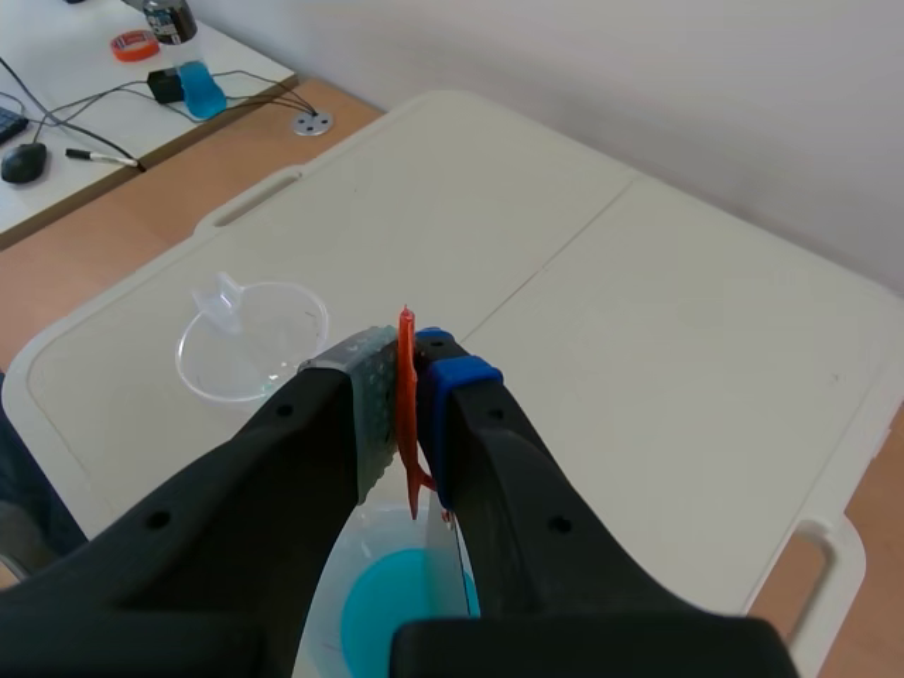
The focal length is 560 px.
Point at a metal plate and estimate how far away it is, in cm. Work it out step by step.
Pixel: (308, 126)
Edge pixels: (294, 122), (332, 122)
Size in pixels = 332 - 294 = 38 px
Physical size ~ 6.9 cm
Depth = focal length * physical size / size in pixels = 560 * 6.9 / 38 = 101.7 cm
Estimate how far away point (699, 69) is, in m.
0.571
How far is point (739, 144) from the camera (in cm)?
59.3
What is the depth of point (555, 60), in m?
0.685
